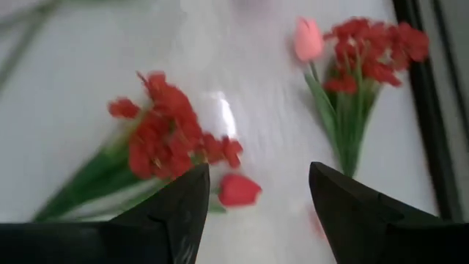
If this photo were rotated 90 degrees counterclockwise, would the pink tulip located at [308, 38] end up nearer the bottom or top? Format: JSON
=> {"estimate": "top"}
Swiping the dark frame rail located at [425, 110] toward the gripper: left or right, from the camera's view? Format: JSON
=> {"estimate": "left"}
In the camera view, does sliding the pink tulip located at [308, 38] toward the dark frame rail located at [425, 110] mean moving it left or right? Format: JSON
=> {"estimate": "right"}
